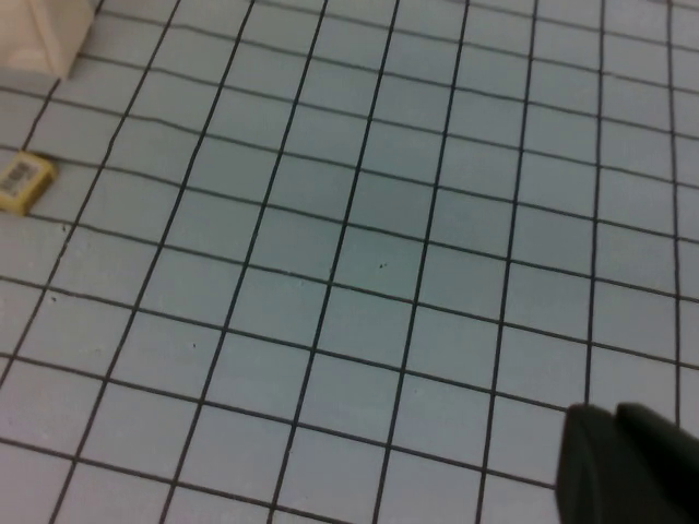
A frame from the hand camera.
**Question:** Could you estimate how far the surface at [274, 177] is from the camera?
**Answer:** 39.5 cm

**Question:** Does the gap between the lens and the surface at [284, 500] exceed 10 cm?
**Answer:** yes

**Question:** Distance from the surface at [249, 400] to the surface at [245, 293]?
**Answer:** 5.9 cm

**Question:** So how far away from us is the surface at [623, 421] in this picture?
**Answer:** 10.7 cm

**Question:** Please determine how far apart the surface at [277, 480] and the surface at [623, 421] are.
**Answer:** 24.5 cm

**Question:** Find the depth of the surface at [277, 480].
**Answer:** 32.6 cm

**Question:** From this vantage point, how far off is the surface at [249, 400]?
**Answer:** 34.0 cm

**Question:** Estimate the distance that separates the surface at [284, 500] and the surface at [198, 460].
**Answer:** 4.7 cm

